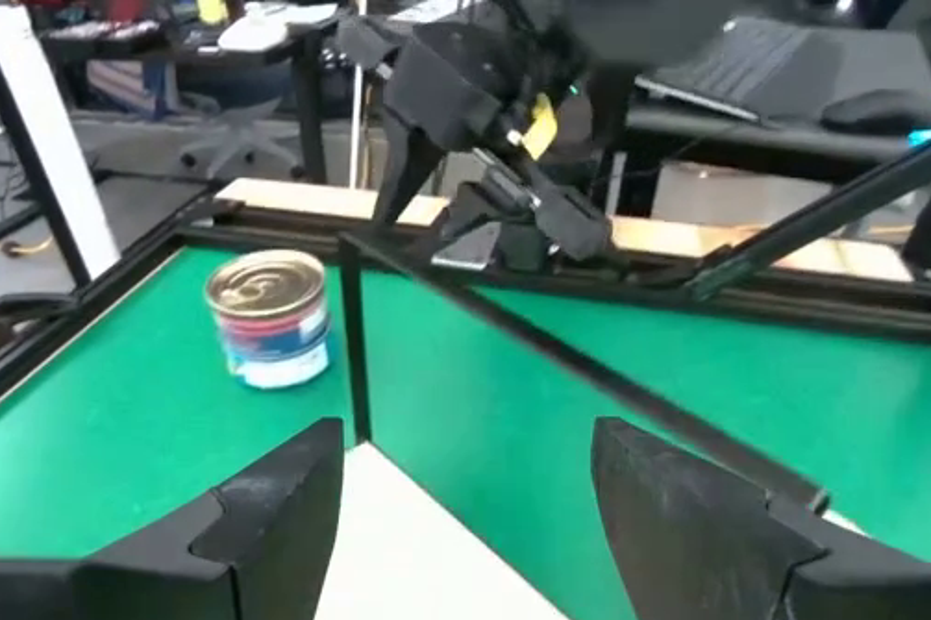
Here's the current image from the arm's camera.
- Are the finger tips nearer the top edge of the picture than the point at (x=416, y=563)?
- Yes.
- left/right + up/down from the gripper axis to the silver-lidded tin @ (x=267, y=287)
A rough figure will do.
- Left: 0.12 m / down: 0.06 m.
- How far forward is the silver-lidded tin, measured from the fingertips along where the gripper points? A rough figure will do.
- 0.32 m.
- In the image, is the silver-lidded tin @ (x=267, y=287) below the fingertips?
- No.
